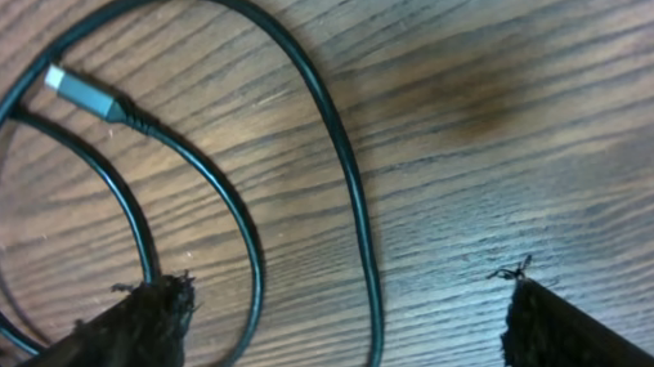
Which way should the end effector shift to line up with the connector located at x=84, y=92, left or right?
Left
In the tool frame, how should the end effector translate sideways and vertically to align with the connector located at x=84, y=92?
99 mm to the left, 26 mm up
